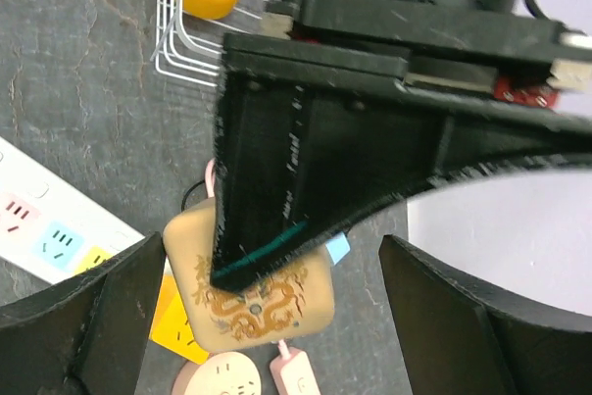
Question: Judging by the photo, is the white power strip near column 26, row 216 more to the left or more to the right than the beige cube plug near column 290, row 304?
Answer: left

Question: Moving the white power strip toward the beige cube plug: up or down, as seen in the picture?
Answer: down

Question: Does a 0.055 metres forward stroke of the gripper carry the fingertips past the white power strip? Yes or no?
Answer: no

